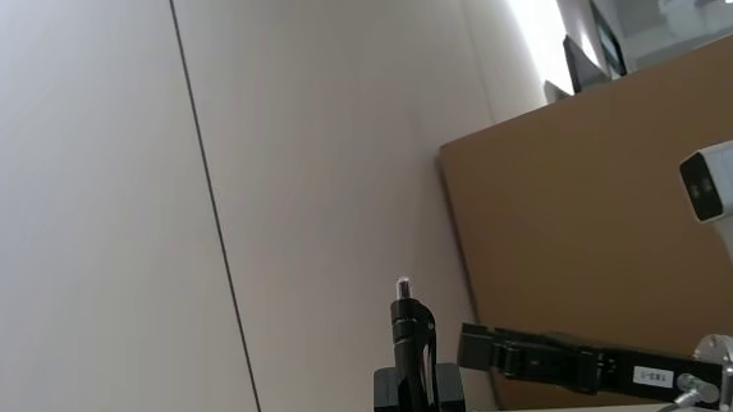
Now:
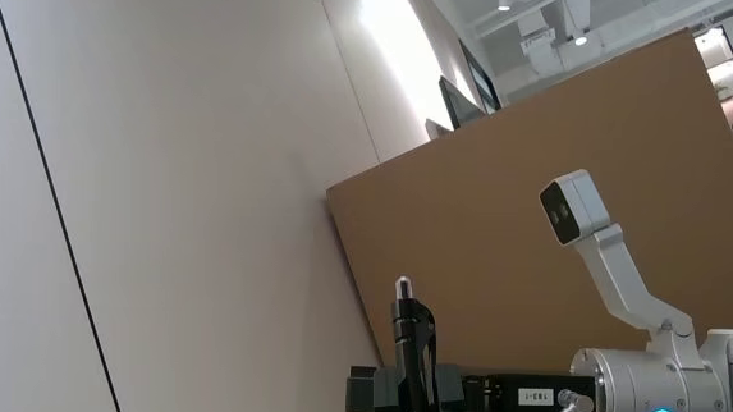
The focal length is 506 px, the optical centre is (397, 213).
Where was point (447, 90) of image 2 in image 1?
[571, 51]
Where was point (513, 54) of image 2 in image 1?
[648, 13]
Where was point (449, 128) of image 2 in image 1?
[569, 92]
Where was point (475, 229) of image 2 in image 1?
[593, 199]
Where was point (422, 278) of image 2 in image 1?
[531, 244]
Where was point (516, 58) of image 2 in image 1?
[651, 18]
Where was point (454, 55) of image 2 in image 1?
[582, 14]
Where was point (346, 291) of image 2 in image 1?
[452, 249]
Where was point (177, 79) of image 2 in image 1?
[308, 30]
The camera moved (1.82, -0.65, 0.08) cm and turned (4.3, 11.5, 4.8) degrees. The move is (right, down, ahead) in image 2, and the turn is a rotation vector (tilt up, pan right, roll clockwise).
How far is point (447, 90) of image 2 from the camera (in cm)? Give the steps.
Match in image 1: (571, 51)
Lens distortion: small
Without the rotation = (571, 51) rotated by (-4.3, -11.5, -4.8) degrees = (450, 89)
Disparity in x = 450 − 447 = 3 px, too small to triangulate
Estimated depth ≈ 233.6 cm
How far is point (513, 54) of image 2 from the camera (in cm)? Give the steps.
Match in image 1: (648, 13)
Lens distortion: small
Without the rotation = (648, 13) rotated by (-4.3, -11.5, -4.8) degrees = (513, 54)
Disparity in x = 513 − 513 = 0 px, too small to triangulate
Estimated depth ≈ 399.7 cm
